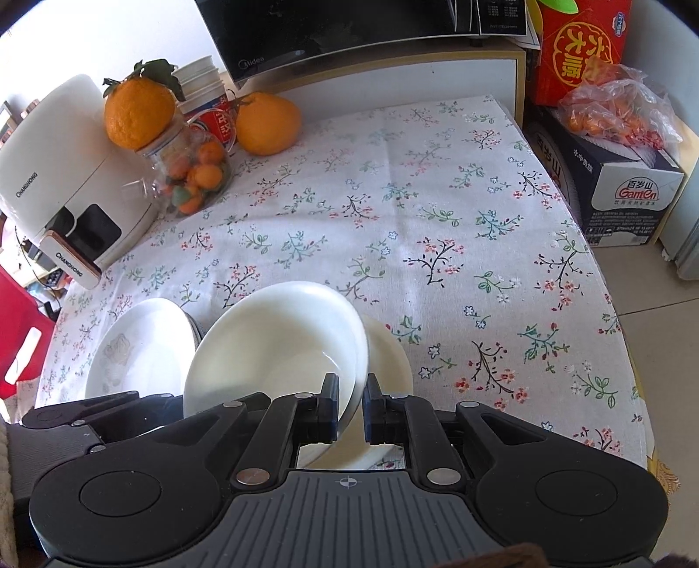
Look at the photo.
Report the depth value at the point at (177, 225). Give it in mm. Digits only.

394

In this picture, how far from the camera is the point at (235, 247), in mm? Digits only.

351

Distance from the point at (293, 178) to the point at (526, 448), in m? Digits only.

0.401

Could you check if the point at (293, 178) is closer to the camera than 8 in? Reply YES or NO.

NO.

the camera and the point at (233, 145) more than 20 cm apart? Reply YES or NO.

YES.

